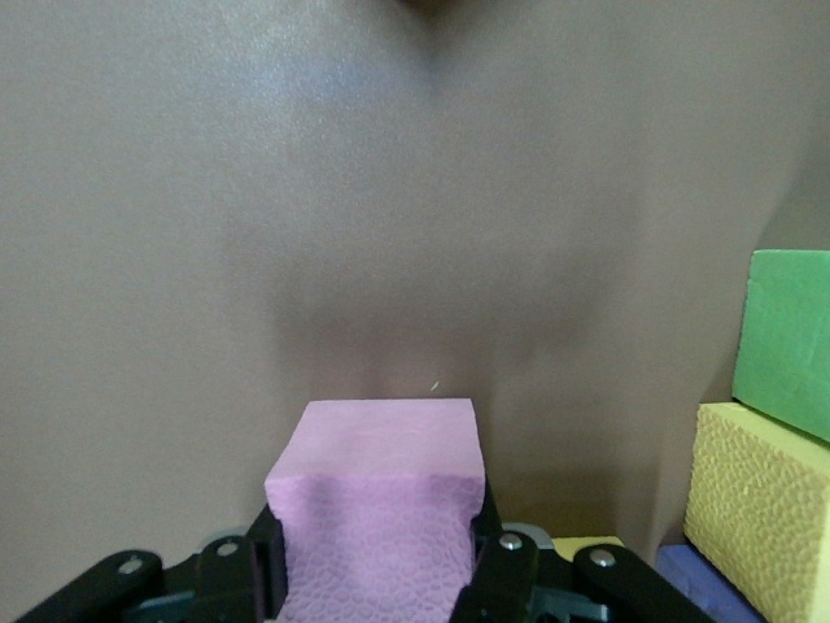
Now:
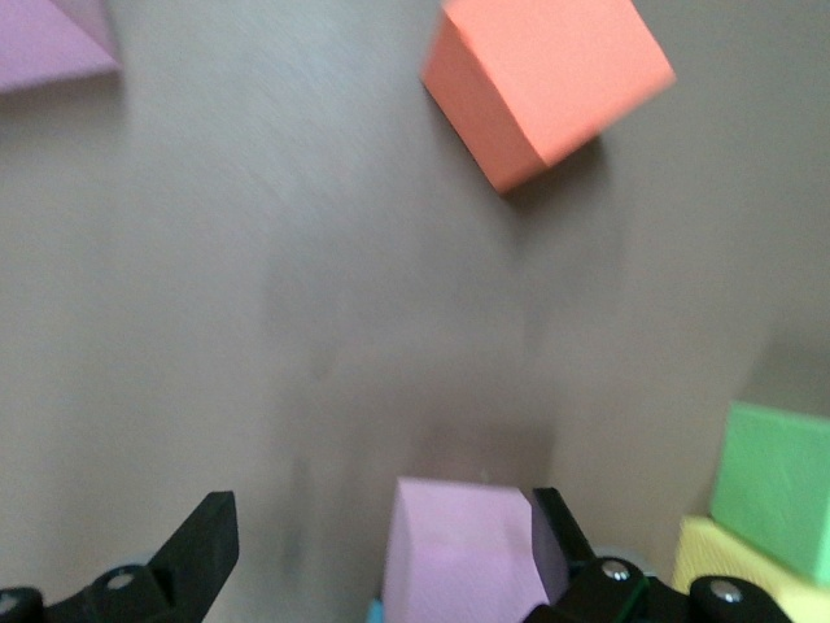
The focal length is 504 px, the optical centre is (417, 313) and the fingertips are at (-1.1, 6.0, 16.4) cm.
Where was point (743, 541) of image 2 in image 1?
[779, 425]
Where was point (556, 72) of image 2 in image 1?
out of view
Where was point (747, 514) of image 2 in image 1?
[781, 389]
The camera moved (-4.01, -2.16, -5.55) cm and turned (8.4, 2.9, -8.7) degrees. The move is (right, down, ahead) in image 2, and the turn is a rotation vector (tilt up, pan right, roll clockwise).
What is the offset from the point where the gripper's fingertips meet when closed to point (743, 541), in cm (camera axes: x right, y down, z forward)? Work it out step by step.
Match in image 1: (779, 425)
Lens distortion: small, but the parallax is too slight for a reliable depth
Depth ≈ 23.1 cm
Right of the camera ≈ 15.2 cm
Down from the camera ≈ 10.6 cm
Offset = (right, down, depth) - fingertips = (15.2, 10.6, 23.1) - (-1.1, 6.0, 16.4) = (16.3, 4.6, 6.7) cm
Between the fingers? no
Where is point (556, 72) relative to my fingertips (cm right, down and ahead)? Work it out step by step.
Match in image 1: out of view, so can't triangulate
Depth ≈ 17.1 cm
Right of the camera = (x - centre x) * depth / focal length = (556 - 417) * 17.1 / 504 = 4.7 cm
Down from the camera = (y - centre y) * depth / focal length = (72 - 313) * 17.1 / 504 = -8.2 cm
Offset = (right, down, depth) - fingertips = (4.7, -8.2, 17.1) - (-1.1, 6.0, 16.4) = (5.8, -14.2, 0.7) cm
Between the fingers? no
